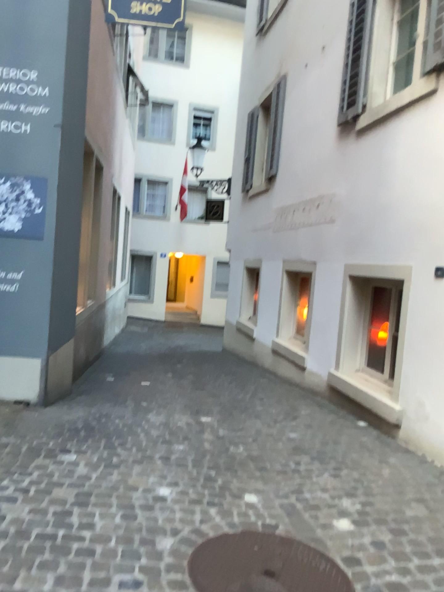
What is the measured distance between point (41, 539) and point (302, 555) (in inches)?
45.5

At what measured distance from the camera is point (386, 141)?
4.57m

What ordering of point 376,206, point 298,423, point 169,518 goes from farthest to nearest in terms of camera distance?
point 376,206, point 298,423, point 169,518

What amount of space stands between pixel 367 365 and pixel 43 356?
3108 millimetres

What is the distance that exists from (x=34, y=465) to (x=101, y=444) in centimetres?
53

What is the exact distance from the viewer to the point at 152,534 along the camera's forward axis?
2234mm

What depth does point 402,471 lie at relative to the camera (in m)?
3.25

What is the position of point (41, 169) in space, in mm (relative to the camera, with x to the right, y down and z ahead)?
(-1477, -993, 4031)

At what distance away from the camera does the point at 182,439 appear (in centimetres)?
356

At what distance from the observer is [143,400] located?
4539 mm

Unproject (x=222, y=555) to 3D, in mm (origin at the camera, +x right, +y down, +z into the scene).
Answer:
(4, 1167, 2152)

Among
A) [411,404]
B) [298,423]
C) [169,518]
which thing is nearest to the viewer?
[169,518]

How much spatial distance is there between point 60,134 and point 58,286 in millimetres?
1266

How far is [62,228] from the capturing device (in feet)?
13.7

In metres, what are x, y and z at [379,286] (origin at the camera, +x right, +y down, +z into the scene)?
(1.56, -0.03, 4.82)

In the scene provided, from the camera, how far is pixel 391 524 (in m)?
2.55

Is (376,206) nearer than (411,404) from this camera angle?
No

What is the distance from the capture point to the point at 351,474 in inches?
125

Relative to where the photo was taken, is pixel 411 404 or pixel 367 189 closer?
pixel 411 404

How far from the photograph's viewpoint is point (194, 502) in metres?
2.60

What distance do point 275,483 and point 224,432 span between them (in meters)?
0.93

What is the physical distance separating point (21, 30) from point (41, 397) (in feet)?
9.85

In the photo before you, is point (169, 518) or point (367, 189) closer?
point (169, 518)
